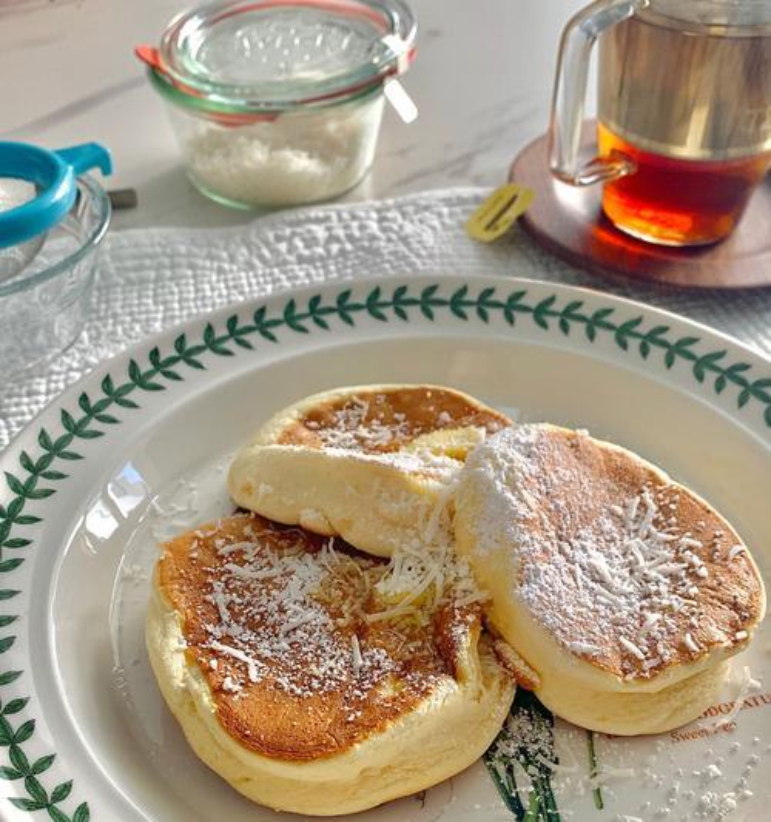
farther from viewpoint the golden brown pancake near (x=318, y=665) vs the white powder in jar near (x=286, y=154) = the white powder in jar
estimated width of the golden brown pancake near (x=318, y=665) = 9.8cm
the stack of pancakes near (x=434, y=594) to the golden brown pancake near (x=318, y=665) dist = 3.9cm
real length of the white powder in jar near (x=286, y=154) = 7.9cm
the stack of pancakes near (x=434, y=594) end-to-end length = 16.9cm
